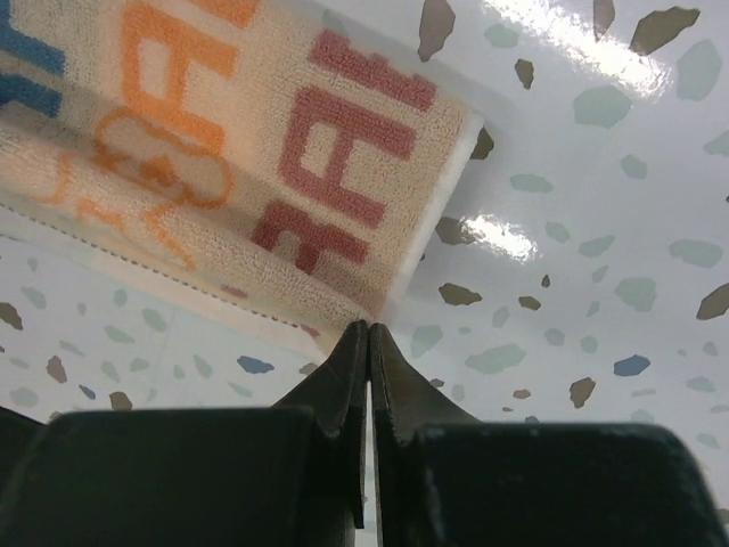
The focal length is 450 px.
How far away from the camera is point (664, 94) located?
15.5cm

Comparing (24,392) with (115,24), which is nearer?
(115,24)

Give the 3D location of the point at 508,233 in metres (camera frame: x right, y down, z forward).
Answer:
(0.056, -0.020, 0.186)

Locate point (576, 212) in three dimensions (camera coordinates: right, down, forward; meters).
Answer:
(0.081, -0.027, 0.178)

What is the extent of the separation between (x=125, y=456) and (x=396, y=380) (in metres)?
0.068

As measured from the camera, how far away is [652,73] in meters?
0.152

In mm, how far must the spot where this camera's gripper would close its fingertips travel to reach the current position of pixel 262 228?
61

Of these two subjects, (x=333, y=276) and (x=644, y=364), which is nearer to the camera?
(x=333, y=276)

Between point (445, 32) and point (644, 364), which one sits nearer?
point (445, 32)

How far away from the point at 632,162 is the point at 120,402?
0.294 meters

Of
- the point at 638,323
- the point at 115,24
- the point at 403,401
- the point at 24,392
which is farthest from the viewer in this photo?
the point at 24,392

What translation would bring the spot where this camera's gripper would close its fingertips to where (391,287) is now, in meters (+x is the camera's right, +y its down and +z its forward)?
(0.008, -0.015, 0.022)

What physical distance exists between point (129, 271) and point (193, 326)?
0.041 meters

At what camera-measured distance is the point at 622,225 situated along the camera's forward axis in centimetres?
17.8

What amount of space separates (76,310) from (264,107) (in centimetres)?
16.3

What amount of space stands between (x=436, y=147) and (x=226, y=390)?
0.584ft

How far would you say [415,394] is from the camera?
8.7 cm

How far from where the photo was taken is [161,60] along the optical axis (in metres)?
0.155

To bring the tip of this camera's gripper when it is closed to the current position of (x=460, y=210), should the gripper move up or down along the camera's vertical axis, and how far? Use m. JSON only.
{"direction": "up", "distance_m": 0.047}

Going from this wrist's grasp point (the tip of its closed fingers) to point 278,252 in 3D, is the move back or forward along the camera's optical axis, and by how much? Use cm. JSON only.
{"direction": "forward", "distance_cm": 2.6}

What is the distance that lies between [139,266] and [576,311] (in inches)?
7.92

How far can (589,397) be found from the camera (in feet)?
0.727

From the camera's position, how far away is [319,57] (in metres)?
0.149

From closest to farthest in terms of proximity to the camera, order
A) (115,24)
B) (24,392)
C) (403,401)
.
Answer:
(403,401)
(115,24)
(24,392)

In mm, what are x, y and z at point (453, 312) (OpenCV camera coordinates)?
(37, 15, 208)

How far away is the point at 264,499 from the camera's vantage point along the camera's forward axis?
0.030 metres

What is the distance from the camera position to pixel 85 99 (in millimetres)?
163
